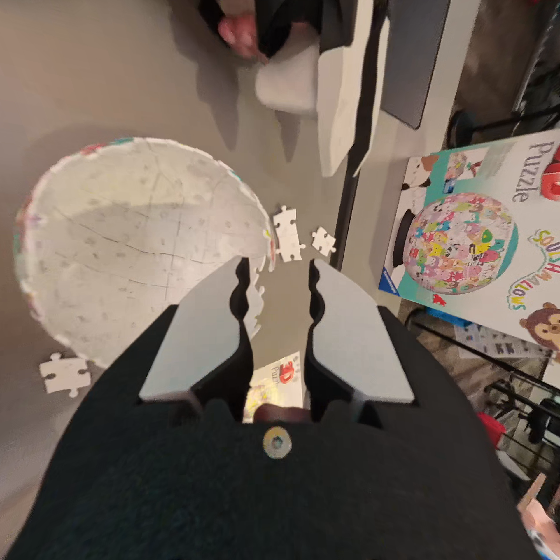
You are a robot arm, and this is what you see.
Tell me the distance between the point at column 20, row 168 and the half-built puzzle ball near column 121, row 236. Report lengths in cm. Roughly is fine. 9
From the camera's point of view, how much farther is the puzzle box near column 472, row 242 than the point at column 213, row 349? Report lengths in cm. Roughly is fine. 19
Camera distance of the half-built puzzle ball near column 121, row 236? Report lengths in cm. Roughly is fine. 13
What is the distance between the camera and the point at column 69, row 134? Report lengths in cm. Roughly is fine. 16
